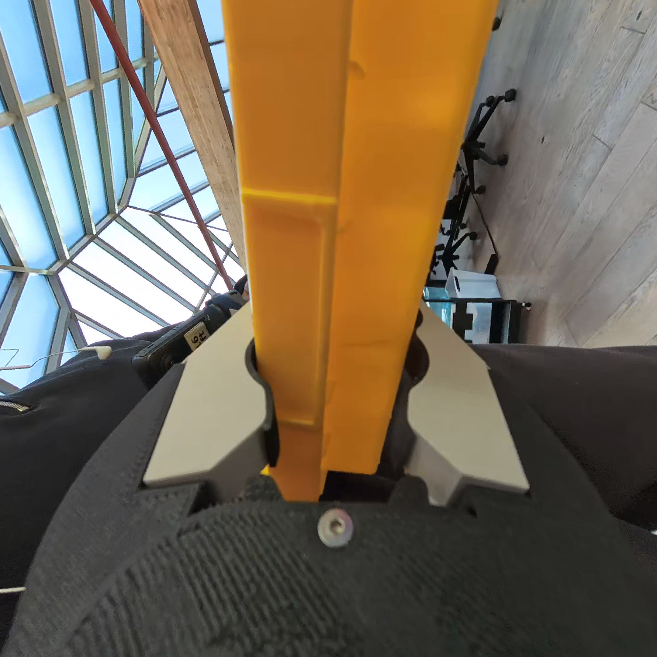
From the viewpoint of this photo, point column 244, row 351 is 0.10 m away.
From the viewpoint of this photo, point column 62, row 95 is 4.05 m away.
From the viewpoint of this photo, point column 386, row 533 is 0.05 m away.
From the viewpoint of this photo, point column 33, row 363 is 4.10 m away.
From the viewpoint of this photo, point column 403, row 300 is 0.10 m away.
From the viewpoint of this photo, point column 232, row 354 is 0.10 m away.
